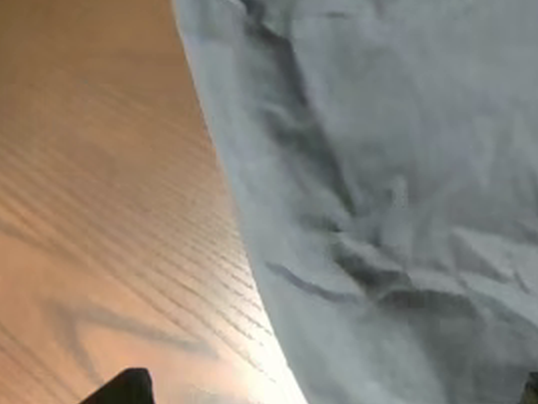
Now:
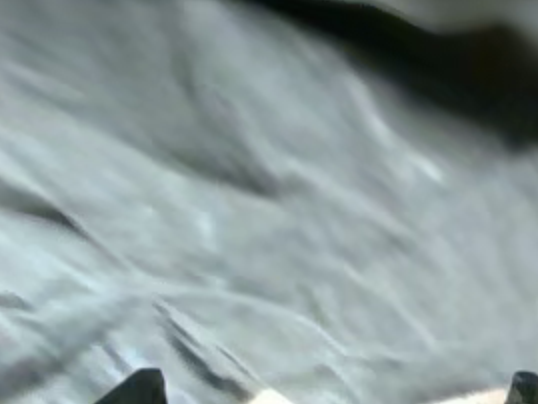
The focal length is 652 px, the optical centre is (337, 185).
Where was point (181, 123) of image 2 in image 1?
[473, 317]
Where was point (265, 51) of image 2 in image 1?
out of view
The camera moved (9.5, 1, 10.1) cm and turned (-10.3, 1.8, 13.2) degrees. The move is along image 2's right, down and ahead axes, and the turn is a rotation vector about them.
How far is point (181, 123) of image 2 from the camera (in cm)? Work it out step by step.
Match in image 1: (473, 317)
Lens distortion: small
With the camera's turn undone = (473, 317) rotated by (10.3, -1.8, -13.2) degrees = (463, 167)
Shift in x = 463 - 181 = 282 px
Pixels from centre = 463 - 337 = 126 px
Depth = (focal length × move right - pixels from centre × move ahead) / shift = (652 × 9.5 - 126 × 10.1) / 282 = (6194 - 1272.6) / 282 = 4921.4 / 282 = 17.5 cm
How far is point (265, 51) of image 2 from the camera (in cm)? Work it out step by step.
Match in image 1: out of view, so can't triangulate
Depth ≈ 15.8 cm
